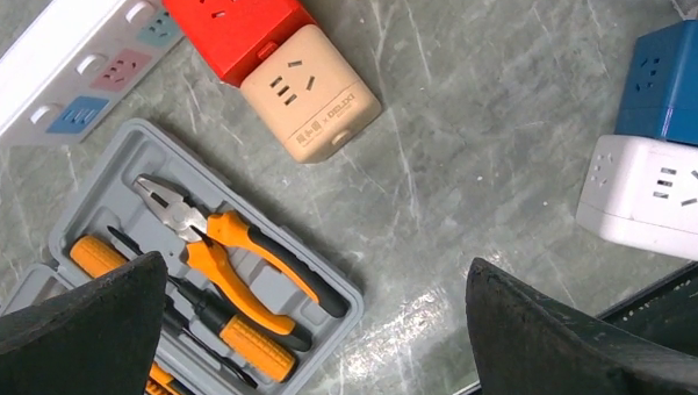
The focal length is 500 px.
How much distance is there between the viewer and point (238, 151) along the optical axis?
1.123 feet

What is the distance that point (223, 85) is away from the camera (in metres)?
0.34

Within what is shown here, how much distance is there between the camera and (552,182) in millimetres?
322

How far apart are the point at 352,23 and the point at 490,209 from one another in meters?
0.15

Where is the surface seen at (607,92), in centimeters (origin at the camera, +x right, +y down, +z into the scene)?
(15.9, -6.4, 31.1)

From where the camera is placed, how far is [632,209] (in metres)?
0.26

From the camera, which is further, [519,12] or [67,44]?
[519,12]

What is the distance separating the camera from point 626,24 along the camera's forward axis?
30.5 cm

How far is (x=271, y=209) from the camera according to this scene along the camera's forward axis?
1.131 ft

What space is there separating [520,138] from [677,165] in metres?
0.09

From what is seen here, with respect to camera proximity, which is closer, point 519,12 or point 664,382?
point 664,382

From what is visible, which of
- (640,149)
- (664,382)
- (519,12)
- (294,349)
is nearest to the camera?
(664,382)

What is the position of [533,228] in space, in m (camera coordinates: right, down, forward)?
(0.119, 0.020, 0.327)

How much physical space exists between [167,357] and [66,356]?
0.28 m

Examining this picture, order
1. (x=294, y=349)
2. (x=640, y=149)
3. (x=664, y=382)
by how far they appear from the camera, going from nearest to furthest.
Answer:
(x=664, y=382) < (x=640, y=149) < (x=294, y=349)

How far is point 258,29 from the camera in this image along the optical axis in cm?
26.4

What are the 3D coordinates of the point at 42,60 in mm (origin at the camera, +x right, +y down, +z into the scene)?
(-166, -74, 266)

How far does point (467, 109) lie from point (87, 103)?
0.796 ft

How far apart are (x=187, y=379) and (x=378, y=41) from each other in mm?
263

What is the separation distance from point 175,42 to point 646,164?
0.955 ft

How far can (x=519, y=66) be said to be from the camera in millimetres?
315

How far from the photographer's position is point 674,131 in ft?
0.83

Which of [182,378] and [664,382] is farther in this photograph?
[182,378]
